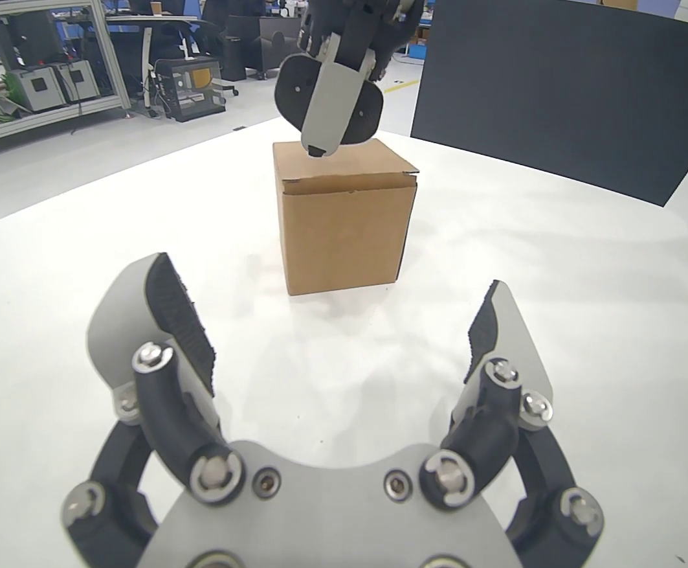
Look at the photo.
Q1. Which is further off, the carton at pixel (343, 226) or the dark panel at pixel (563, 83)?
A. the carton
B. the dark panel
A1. B

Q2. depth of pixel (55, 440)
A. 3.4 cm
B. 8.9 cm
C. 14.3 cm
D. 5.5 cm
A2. C

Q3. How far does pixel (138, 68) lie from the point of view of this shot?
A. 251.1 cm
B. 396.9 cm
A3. A

